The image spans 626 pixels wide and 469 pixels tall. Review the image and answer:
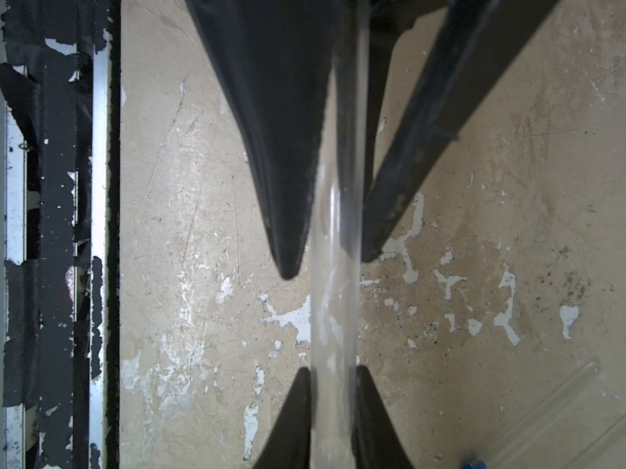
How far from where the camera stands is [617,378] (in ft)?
0.781

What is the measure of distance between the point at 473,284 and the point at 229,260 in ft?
0.669

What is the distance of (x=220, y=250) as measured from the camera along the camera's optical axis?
20.0 cm

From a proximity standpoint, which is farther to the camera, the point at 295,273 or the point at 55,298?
the point at 55,298

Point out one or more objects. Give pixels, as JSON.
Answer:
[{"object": "stopper", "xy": [474, 462]}]

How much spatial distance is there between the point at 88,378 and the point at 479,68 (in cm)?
27.3

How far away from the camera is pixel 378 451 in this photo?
59mm

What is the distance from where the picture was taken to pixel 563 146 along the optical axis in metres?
0.223

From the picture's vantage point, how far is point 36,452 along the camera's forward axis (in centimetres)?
19.4

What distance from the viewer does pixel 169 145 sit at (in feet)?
0.638

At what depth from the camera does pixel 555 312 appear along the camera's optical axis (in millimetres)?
228

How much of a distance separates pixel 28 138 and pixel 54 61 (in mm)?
51

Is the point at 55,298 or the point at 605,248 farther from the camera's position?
the point at 605,248

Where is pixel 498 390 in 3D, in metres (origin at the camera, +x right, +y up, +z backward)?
(0.166, -0.131, -0.226)

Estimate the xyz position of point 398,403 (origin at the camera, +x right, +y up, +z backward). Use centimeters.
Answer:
(7.2, -13.2, -21.7)

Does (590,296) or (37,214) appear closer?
(37,214)

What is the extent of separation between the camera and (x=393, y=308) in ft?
0.702

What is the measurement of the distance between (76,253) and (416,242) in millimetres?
249
